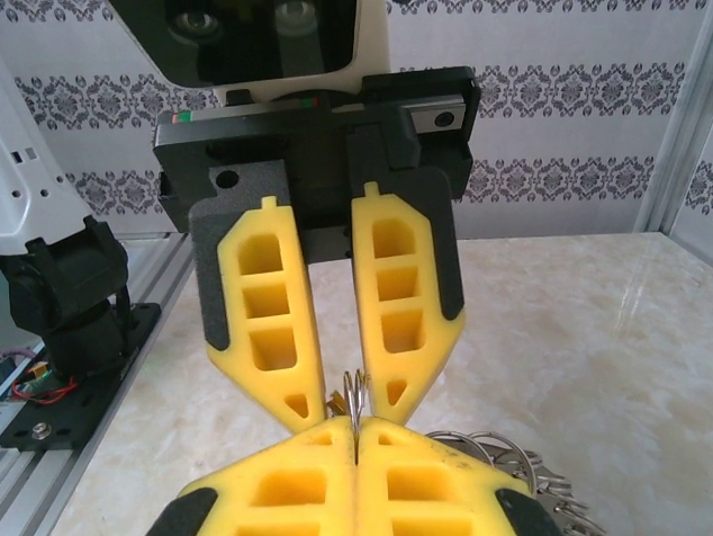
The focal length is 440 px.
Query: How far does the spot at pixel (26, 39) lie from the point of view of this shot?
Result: 57.6 cm.
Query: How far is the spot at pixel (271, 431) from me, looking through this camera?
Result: 36.9 cm.
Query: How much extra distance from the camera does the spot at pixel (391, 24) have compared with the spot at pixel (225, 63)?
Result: 48.4 cm.
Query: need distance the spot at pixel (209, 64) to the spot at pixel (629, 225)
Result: 81.6 cm.
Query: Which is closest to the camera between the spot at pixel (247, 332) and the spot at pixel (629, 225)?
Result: The spot at pixel (247, 332).
